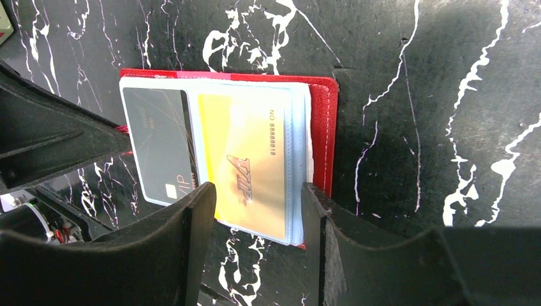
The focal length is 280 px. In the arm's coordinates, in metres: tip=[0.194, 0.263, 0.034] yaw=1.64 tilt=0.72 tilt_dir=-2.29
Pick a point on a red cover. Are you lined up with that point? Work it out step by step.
Red cover: at (323, 86)
Spot straight below the gripper: (265, 181)
Error right in the image ≈ 0.027 m
Error up in the image ≈ 0.054 m
Image right, in the arm's axes = (cos(yaw), sin(yaw)) = (cos(1.64), sin(1.64)) = (-0.069, 0.998)
Image up, in the arm's axes = (-sin(yaw), cos(yaw)) = (-0.998, -0.069)
Move = error right × image right + error up × image up = 0.027 × (-0.069, 0.998) + 0.054 × (-0.998, -0.069) = (-0.056, 0.023) m
Target = tip + move = (0.194, 0.263) + (-0.056, 0.023) = (0.138, 0.286) m
Distance to move = √((-0.056)² + 0.023²) = 0.061 m
Lined up (within 0.02 m)? 0.061 ≥ 0.02, so no
